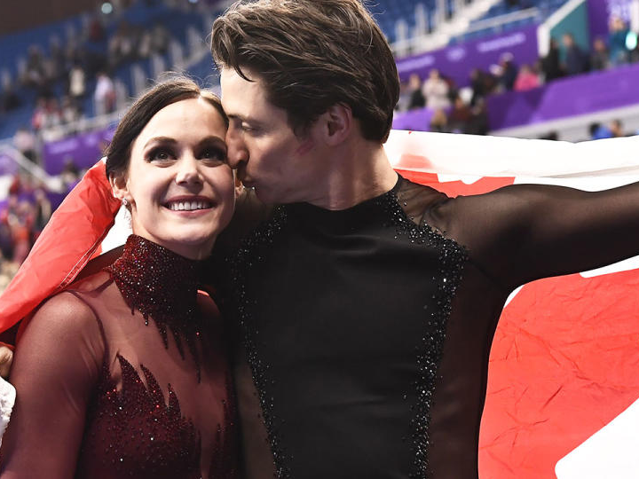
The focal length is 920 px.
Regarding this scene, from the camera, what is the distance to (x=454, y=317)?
1.99 m

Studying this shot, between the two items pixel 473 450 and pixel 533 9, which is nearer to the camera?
pixel 473 450

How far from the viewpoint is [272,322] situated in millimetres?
2066

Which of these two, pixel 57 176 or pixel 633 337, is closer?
pixel 633 337

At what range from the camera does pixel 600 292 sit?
8.87ft

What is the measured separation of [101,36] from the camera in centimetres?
2079

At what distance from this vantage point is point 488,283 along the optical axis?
2.00 metres

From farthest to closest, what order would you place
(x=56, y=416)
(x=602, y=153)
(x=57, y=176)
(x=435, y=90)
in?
(x=57, y=176) > (x=435, y=90) > (x=602, y=153) > (x=56, y=416)

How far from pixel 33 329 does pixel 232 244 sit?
513mm

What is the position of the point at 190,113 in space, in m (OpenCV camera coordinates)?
(-0.29, -0.28, 2.08)

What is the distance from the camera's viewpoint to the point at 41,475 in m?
1.83

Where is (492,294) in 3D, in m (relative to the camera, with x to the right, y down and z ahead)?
(0.38, 0.12, 2.01)

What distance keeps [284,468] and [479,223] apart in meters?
0.68

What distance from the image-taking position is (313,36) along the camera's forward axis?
2021 mm

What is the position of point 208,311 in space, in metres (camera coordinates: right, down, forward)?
(-0.27, 0.17, 2.21)

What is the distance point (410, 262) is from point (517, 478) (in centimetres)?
101

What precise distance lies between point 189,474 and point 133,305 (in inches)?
15.2

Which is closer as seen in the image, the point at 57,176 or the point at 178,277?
the point at 178,277

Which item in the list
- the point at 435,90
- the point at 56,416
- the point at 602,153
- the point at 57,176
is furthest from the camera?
the point at 57,176

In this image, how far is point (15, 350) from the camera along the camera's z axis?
1914 mm

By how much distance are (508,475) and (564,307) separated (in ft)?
1.70

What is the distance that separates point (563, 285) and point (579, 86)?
7.77 meters

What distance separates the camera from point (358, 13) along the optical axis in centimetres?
207
